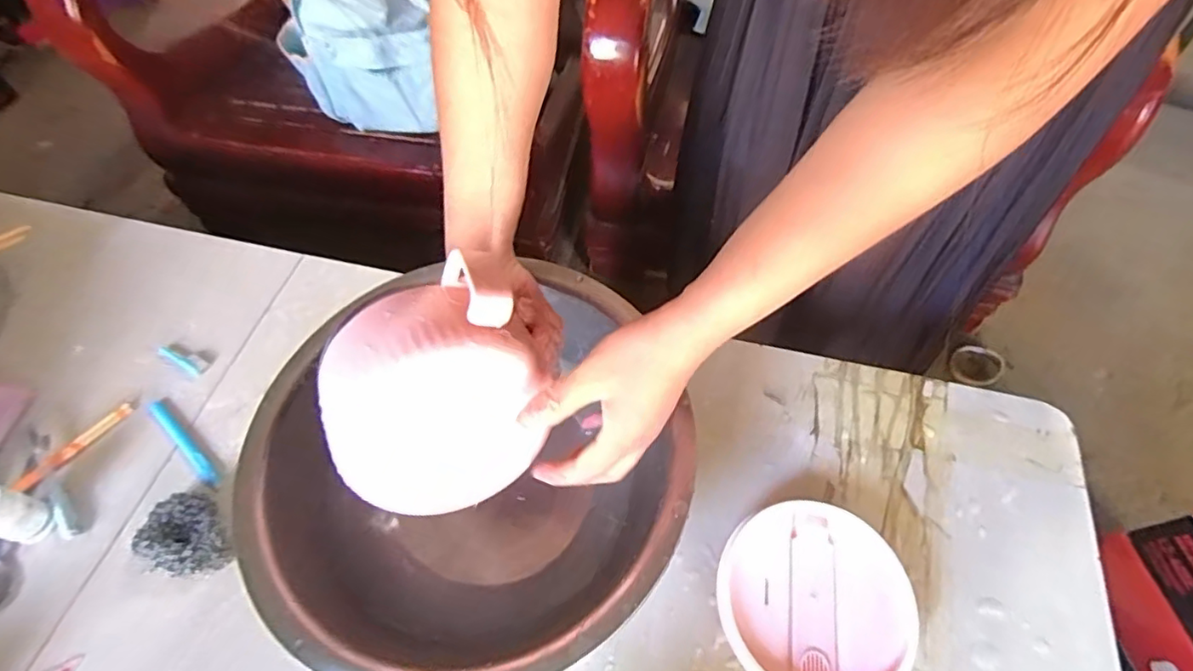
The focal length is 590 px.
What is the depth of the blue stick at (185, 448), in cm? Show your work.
Edge pixels: (153, 399), (217, 487)
Real size ≈ 10.0 cm
Size in the image = √((217 - 153)² + (487 - 399)²) = 109 px
Depth = focal length · real size / size in the image = 590 · 10.0 / 109 = 54.1 cm
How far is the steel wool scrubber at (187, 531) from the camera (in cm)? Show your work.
Edge pixels: (131, 549), (223, 525)
Real size ≈ 7.9 cm
Size in the image = √((223 - 131)² + (549 - 525)²) = 95 px
Depth = focal length · real size / size in the image = 590 · 7.9 / 95 = 49.1 cm
